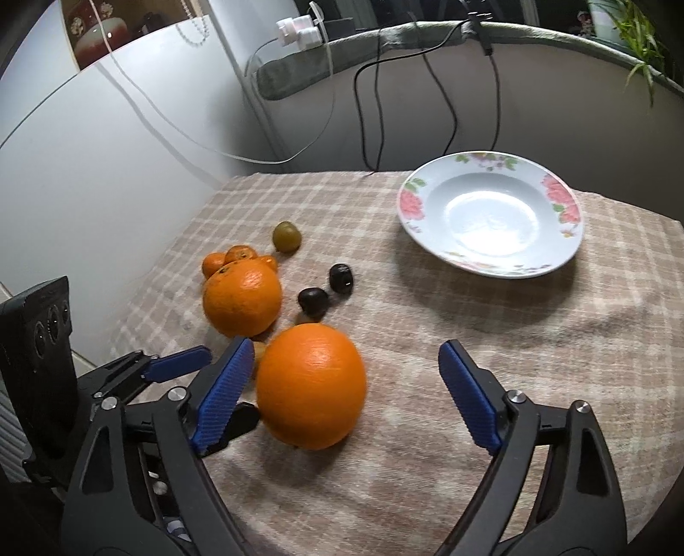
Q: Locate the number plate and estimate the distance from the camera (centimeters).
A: Not in the image
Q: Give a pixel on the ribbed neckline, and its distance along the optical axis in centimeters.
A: Not found
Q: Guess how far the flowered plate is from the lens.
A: 15.0 cm
